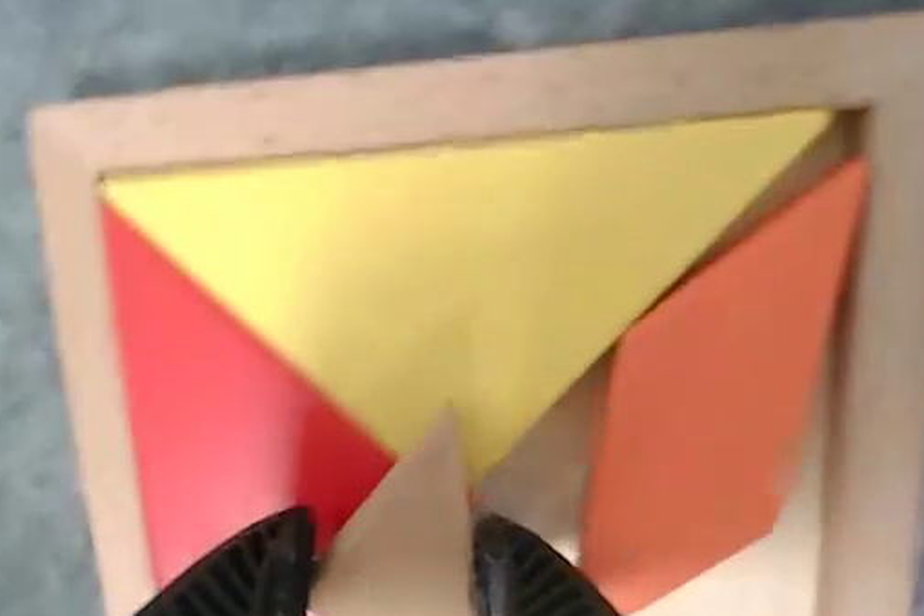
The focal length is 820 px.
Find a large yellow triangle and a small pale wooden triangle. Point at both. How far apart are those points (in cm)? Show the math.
Large yellow triangle: pixel (428, 278), depth ≈ 11.8 cm
Small pale wooden triangle: pixel (391, 589), depth ≈ 11.9 cm
Offset across the image ≈ 4.5 cm
Depth offset = 11.9 - 11.8 = 0.1 cm
Total distance = sqrt(offset across the image^2 + depth offset^2) = sqrt(4.5^2 + 0.1^2) = 4.5 cm
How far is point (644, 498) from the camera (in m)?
0.118
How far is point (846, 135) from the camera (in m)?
0.106
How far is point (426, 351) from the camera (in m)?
0.121
